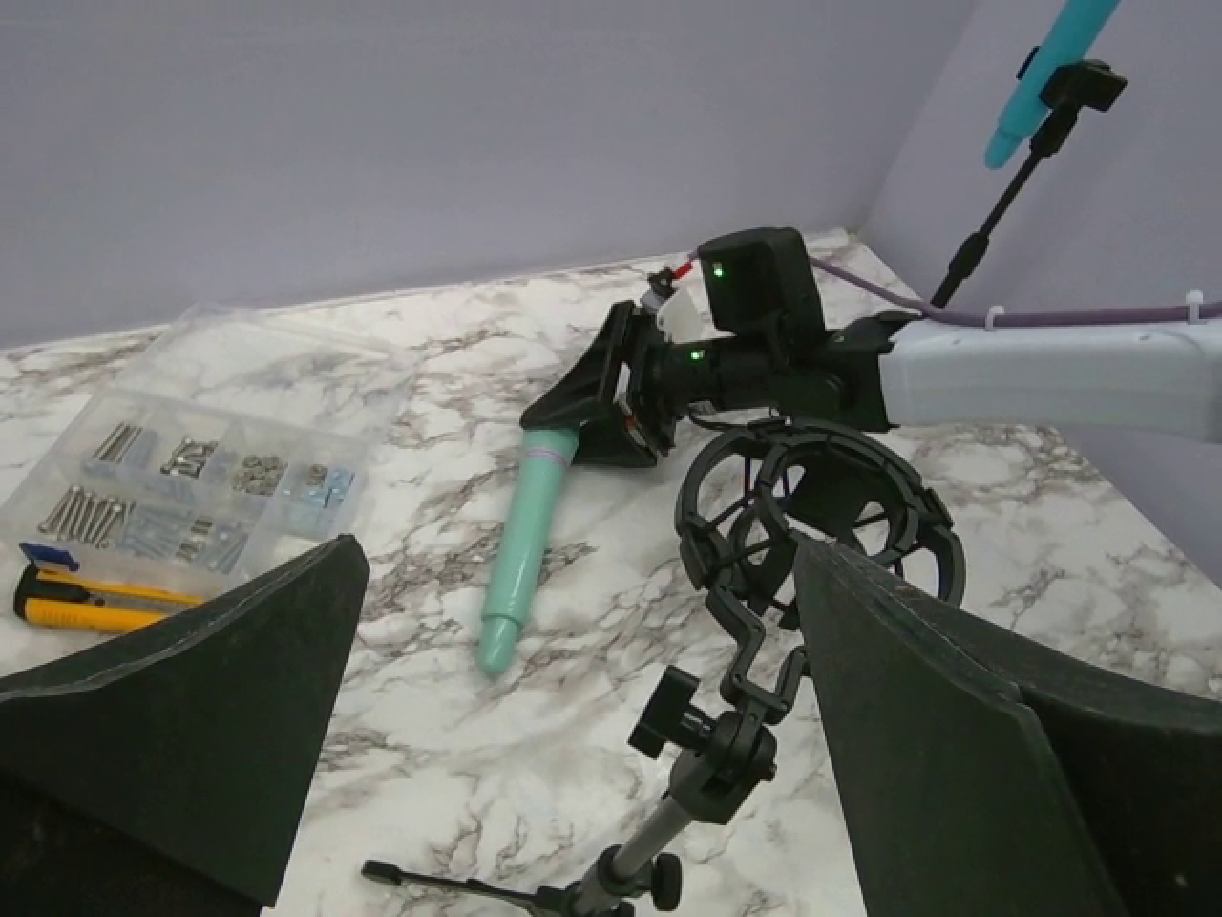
1. Considering only width, is the teal microphone seen at column 527, row 545 too wide to pass between fingers opened to 6 cm? (Y/N)
N
2. which way does the teal microphone seen at column 527, row 545 need to move to get to the empty round shock mount seen at column 823, row 505? left or right?
right
3. With respect to the camera, is the yellow knife seen at column 75, row 595 moved farther or closer when it's brought to the empty round shock mount seen at column 823, row 505?
closer
4. Which way does the teal microphone seen at column 527, row 545 need to move relative to the camera to reach the empty round shock mount seen at column 823, row 505, farther or closer?
closer
5. What horizontal direction, left or right, takes the yellow knife seen at column 75, row 595 to the empty round shock mount seen at column 823, row 505 in this picture?
right
